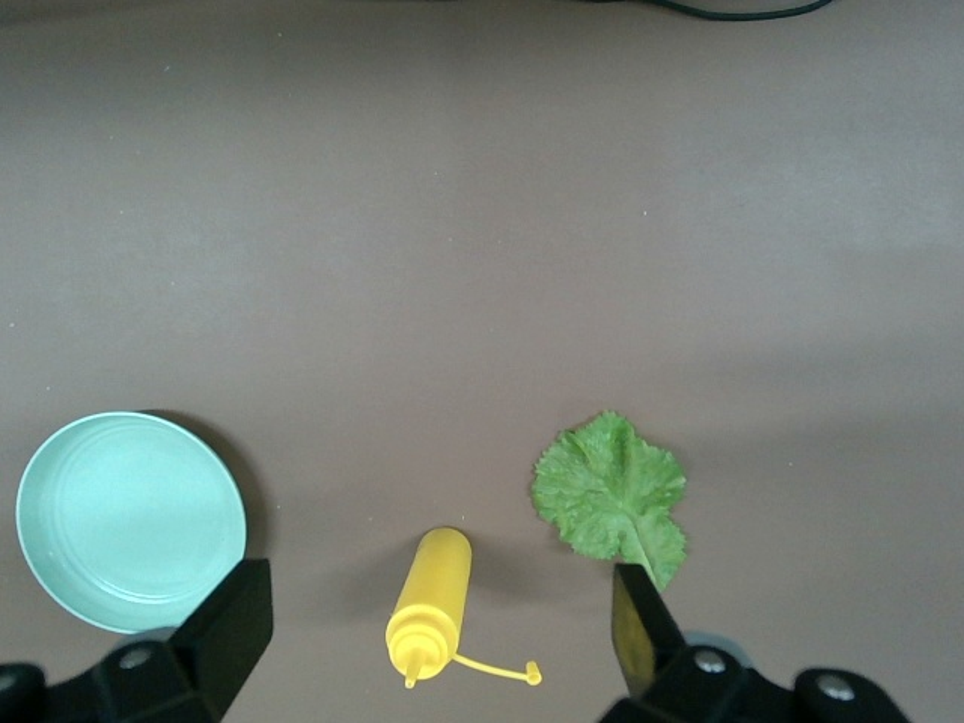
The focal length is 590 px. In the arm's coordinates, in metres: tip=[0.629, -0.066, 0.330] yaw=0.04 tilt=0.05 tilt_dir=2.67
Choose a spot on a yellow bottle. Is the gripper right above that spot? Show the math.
Yellow bottle: at (424, 631)
Going straight down, the gripper lands at: (486, 398)
Error right in the image ≈ -0.036 m
Error up in the image ≈ -0.126 m
Image right, in the arm's axes = (cos(yaw), sin(yaw)) = (cos(0.04), sin(0.04)) = (0.999, 0.040)
Image up, in the arm's axes = (-sin(yaw), cos(yaw)) = (-0.040, 0.999)
Move = error right × image right + error up × image up = -0.036 × (0.999, 0.040) + (-0.126) × (-0.040, 0.999) = (-0.031, -0.127) m
New position = tip + move = (0.629, -0.066) + (-0.031, -0.127) = (0.598, -0.193) m
Length of the move = √((-0.031)² + (-0.127)²) = 0.131 m
Lined up (within 0.02 m)? 0.131 ≥ 0.02, so no
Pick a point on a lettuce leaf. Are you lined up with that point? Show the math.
Lettuce leaf: at (607, 488)
Going straight down, the gripper lands at: (486, 398)
Error right in the image ≈ 0.100 m
Error up in the image ≈ -0.075 m
Image right, in the arm's axes = (cos(yaw), sin(yaw)) = (cos(0.04), sin(0.04)) = (0.999, 0.040)
Image up, in the arm's axes = (-sin(yaw), cos(yaw)) = (-0.040, 0.999)
Move = error right × image right + error up × image up = 0.100 × (0.999, 0.040) + (-0.075) × (-0.040, 0.999) = (0.103, -0.071) m
New position = tip + move = (0.629, -0.066) + (0.103, -0.071) = (0.732, -0.137) m
Length of the move = √(0.103² + (-0.071)²) = 0.125 m
Lined up (within 0.02 m)? 0.125 ≥ 0.02, so no
